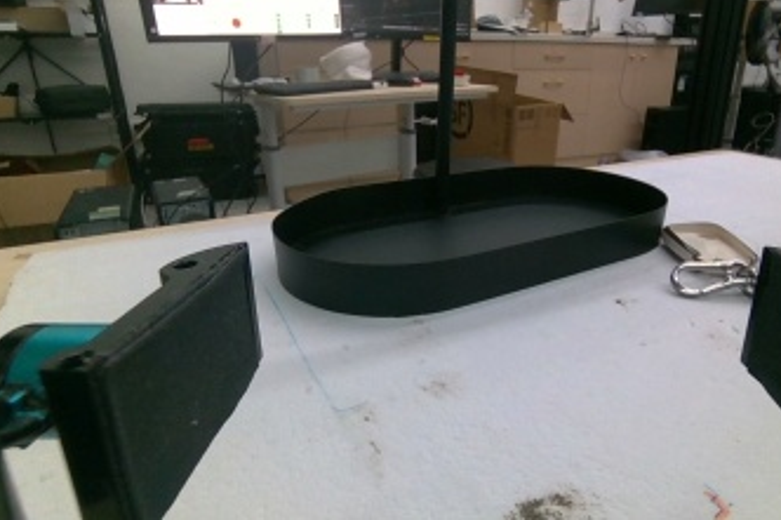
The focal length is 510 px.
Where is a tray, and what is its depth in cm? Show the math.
Position in the image: (419, 245)
Opposite edges: (279, 264), (662, 215)
Size in the image = √((662 - 279)² + (264 - 215)²) = 386 px
Physical size ≈ 25.3 cm
Depth = focal length × physical size / size in the image = 510 × 25.3 / 386 = 33.4 cm
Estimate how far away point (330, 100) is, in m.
1.442
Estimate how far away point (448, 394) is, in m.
0.213
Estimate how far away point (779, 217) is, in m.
0.447
